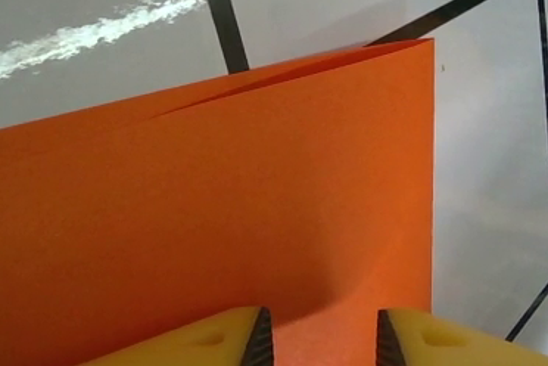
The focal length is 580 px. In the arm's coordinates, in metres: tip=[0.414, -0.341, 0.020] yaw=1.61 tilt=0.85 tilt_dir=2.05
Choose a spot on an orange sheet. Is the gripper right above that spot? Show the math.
Orange sheet: at (18, 251)
Spot straight below the gripper: (291, 318)
Offset right in the image ≈ -0.042 m
Offset up in the image ≈ 0.022 m
Image right, in the arm's axes = (cos(yaw), sin(yaw)) = (cos(1.61), sin(1.61)) = (-0.039, 0.999)
Image up, in the arm's axes = (-sin(yaw), cos(yaw)) = (-0.999, -0.039)
Move = offset right × image right + offset up × image up = -0.042 × (-0.039, 0.999) + 0.022 × (-0.999, -0.039) = (-0.020, -0.043) m
Goal = tip + move = (0.414, -0.341) + (-0.020, -0.043) = (0.394, -0.384) m
Length of the move = √((-0.020)² + (-0.043)²) = 0.047 m
Lined up (within 0.02 m)? 0.047 ≥ 0.02, so no
